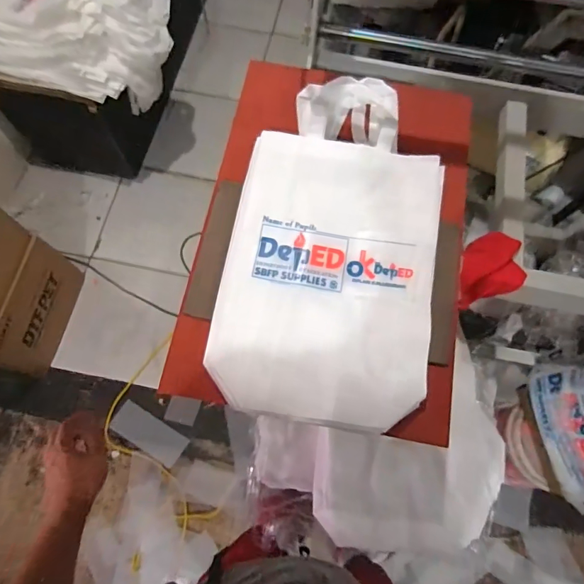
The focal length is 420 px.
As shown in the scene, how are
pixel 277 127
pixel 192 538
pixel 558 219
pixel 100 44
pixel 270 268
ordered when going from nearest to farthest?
1. pixel 270 268
2. pixel 277 127
3. pixel 100 44
4. pixel 192 538
5. pixel 558 219

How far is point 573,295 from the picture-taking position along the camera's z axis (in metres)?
1.134

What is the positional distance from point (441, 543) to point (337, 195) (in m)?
0.625

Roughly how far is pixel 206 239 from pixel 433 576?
51.65 inches

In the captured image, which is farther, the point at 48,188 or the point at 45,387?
the point at 48,188

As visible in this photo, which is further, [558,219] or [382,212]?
[558,219]

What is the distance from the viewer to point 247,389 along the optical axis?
1.761 feet

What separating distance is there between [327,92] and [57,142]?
4.136 ft

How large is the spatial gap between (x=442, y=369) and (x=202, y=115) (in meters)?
1.528

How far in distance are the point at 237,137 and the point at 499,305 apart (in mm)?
868

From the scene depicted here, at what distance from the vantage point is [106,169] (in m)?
1.606

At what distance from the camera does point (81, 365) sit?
1.390 meters

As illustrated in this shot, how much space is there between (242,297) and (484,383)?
2.124ft

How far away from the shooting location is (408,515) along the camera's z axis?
0.742 metres

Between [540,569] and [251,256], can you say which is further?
[540,569]

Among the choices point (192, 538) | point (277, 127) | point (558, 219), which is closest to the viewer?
point (277, 127)

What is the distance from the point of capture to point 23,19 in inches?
44.57

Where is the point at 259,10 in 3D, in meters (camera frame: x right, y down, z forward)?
(-0.155, -1.327, 1.982)

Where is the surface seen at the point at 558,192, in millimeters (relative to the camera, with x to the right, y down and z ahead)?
(990, -369, 1561)

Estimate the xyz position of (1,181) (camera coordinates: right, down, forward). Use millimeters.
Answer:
(-1102, -420, 1593)

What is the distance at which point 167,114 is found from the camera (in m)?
1.711

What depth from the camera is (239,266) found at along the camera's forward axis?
0.617 m

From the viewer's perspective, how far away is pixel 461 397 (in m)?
0.810
